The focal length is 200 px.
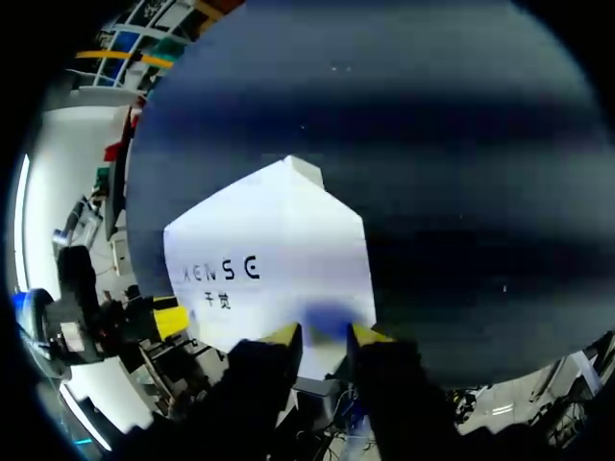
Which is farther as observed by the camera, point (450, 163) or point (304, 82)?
point (304, 82)

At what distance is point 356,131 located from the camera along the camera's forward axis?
0.128 meters

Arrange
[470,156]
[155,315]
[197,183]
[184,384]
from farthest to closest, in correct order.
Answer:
[184,384] > [197,183] > [155,315] > [470,156]

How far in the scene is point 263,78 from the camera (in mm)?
152

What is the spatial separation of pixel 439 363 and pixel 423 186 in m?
0.139

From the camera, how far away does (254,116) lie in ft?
0.535

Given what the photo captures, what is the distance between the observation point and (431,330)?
0.125 meters

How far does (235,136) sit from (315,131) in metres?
0.095

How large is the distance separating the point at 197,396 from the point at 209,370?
43.8 cm

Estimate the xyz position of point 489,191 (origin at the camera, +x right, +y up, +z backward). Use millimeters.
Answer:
(112, 36, -96)

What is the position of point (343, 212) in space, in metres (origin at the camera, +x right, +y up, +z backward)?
(0.011, 0.017, -0.100)

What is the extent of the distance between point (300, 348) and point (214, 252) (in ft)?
0.318

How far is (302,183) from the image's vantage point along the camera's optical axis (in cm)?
10.6

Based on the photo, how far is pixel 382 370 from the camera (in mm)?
63

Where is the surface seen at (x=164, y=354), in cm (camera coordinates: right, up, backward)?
(-197.3, -136.8, -167.5)

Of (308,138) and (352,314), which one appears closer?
(352,314)

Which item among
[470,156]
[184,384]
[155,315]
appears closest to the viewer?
[470,156]

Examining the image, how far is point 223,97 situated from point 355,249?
24.8 centimetres

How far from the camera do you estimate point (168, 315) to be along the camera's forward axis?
0.445 ft

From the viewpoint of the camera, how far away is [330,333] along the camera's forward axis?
0.112 m

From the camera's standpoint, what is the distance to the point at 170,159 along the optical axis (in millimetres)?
245

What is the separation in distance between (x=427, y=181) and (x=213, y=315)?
0.203 metres
